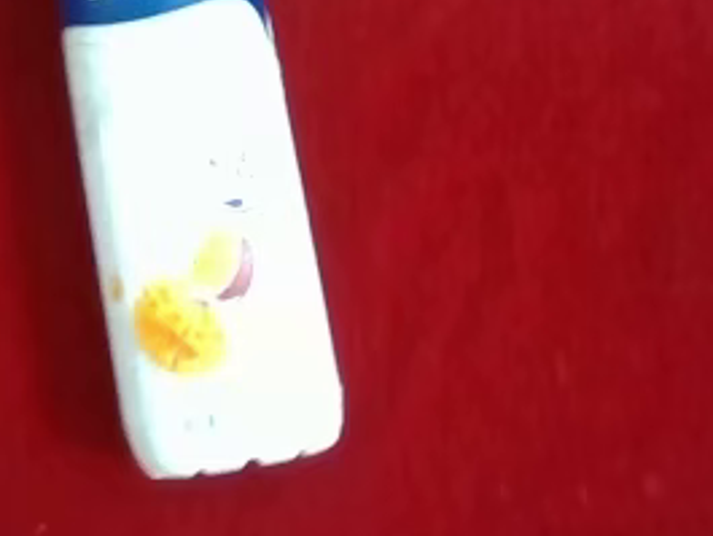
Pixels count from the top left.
the bottle at (184,181) compared to point (676,359), nearer	the bottle at (184,181)
point (550,515) distance from viewpoint	0.409 m
point (585,111) depth (from camera)	0.414 m
point (281,496) distance from viewpoint	0.399 m
direct distance point (585,111)–point (676,359)	0.065 m
